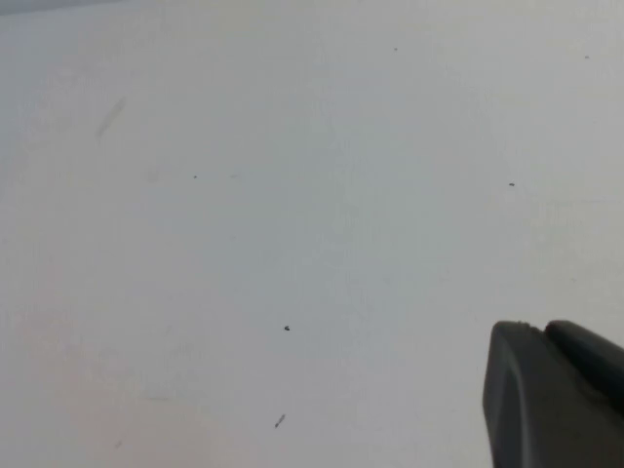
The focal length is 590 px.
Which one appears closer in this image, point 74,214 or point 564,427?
point 564,427

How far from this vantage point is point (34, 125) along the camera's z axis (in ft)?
1.538

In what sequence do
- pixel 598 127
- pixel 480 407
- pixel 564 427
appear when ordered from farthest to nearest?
1. pixel 598 127
2. pixel 480 407
3. pixel 564 427

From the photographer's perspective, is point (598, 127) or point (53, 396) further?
point (598, 127)

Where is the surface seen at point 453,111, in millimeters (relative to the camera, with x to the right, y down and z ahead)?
(109, -102, 446)

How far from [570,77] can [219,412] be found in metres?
0.379

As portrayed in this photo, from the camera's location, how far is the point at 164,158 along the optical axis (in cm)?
42.8

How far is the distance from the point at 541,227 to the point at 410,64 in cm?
21.1

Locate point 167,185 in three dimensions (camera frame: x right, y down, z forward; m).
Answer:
(-0.097, -0.042, 0.406)

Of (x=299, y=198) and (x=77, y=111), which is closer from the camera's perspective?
(x=299, y=198)

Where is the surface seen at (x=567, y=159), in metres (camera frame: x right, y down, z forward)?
(0.172, -0.058, 0.395)

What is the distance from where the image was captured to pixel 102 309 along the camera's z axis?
0.336 metres

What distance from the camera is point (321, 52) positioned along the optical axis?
1.714 ft

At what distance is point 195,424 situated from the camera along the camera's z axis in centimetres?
28.5

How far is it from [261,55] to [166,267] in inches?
9.96

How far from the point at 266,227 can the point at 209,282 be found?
53mm

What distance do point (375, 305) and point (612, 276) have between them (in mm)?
130

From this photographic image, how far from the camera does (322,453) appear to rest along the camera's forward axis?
0.886 ft

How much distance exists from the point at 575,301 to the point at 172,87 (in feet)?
1.157

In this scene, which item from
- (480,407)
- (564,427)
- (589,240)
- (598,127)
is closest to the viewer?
(564,427)

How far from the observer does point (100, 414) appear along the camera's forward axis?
0.962ft

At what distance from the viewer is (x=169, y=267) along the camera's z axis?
1.160 feet

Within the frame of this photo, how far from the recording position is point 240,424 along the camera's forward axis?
283mm
